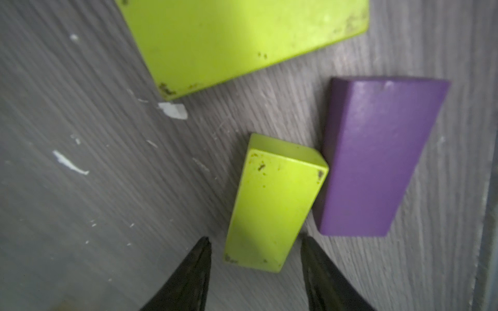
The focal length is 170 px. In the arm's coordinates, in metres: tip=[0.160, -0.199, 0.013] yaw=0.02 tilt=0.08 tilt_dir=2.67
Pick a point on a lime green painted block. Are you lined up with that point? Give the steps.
Lime green painted block: at (286, 169)
Going straight down, the gripper lands at: (254, 247)
Gap right in the image ~ 0.012 m
Gap up in the image ~ 0.053 m
Image right, in the arm's axes = (cos(yaw), sin(yaw)) = (cos(0.02), sin(0.02)) = (1.000, 0.020)
Image up, in the arm's axes = (-sin(yaw), cos(yaw)) = (-0.020, 1.000)
Move = gap right * image right + gap up * image up = 0.012 * (1.000, 0.020) + 0.053 * (-0.020, 1.000) = (0.011, 0.053) m
New position = tip + move = (0.160, -0.199) + (0.011, 0.053) = (0.171, -0.146) m
Distance to move = sqrt(0.011**2 + 0.053**2) = 0.054 m
Lined up (within 0.02 m)? 0.054 >= 0.02, so no
